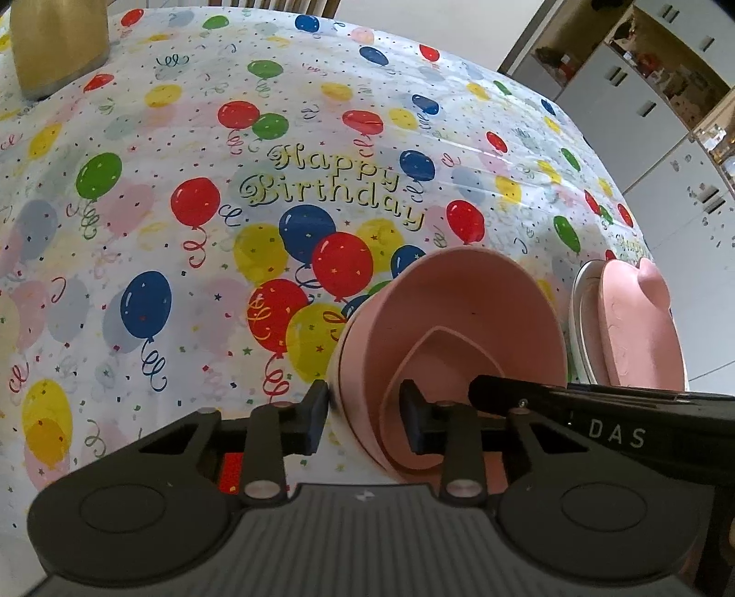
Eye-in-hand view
The camera sees the smaller heart-shaped pink bowl near <441, 363> at a depth of 16.6 cm.
The distance between the lens and the spot at pixel <445, 217> is 30.3 cm.
The scene depth at the pink pig-shaped plate near <639, 320> is 31.2 cm.
Out of the spot at pixel <491, 131> and the white plate near <580, 320>, the one further from the camera is the spot at pixel <491, 131>.
A straight line from the pink pig-shaped plate near <639, 320> to the spot at pixel <313, 242> would be 37.7 cm long.
Along the camera's viewing axis, the spot at pixel <228, 267> is 21.7 cm out.
The distance between the lens and the spot at pixel <325, 115> is 31.0 cm.
The spot at pixel <167, 109> lies at roughly 25.7 cm from the camera.
